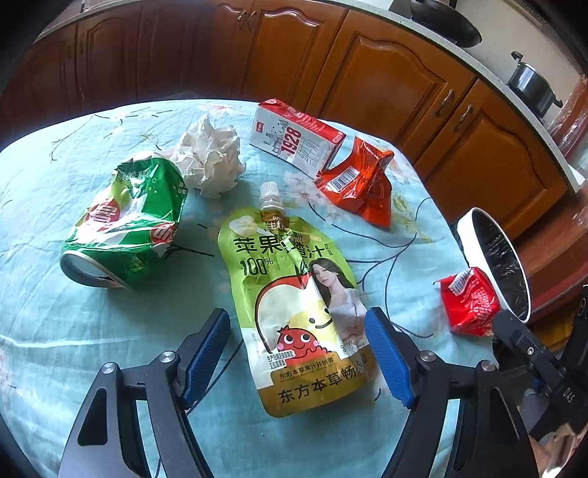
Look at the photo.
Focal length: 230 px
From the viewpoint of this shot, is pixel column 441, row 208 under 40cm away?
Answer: no
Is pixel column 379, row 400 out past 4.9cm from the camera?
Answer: yes
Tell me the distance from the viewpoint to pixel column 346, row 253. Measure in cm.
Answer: 17.6cm
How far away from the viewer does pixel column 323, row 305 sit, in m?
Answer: 0.121m
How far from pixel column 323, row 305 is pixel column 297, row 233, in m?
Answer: 0.061m
